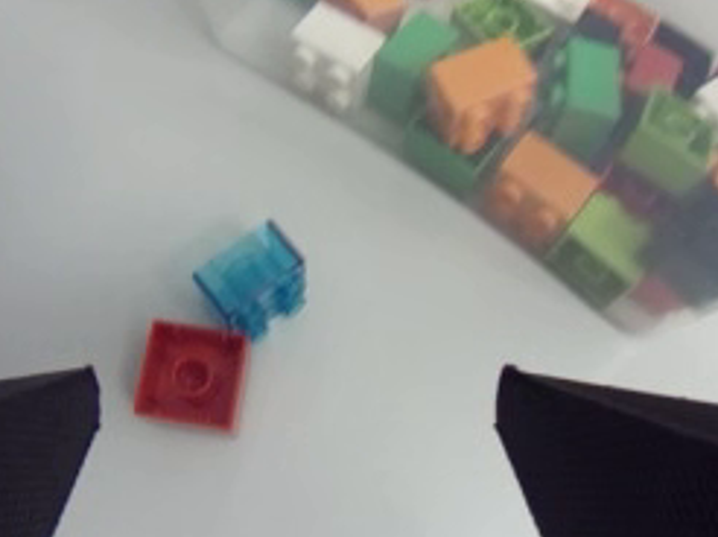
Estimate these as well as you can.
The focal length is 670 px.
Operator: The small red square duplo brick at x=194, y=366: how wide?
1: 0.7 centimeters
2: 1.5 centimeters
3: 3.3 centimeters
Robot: 3
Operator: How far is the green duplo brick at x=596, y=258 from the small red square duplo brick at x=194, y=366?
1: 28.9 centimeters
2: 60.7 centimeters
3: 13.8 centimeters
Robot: 3
